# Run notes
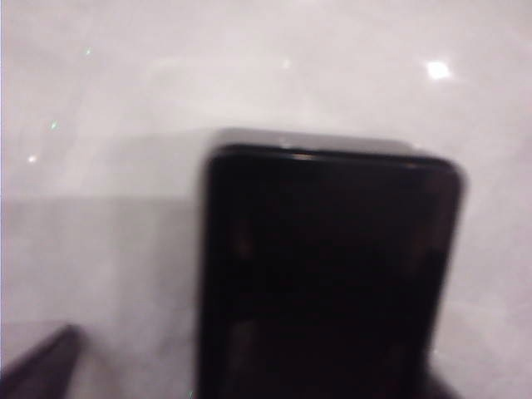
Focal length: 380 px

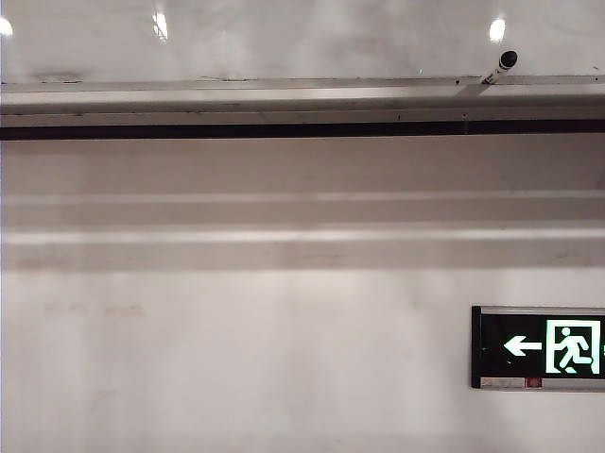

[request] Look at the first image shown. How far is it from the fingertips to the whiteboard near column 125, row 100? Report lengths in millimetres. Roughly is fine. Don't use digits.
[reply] Seventy-six millimetres.
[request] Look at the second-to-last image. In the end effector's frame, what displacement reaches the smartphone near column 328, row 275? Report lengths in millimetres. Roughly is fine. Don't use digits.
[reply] Twenty-three millimetres to the right, then thirty-three millimetres up, then eight millimetres back.
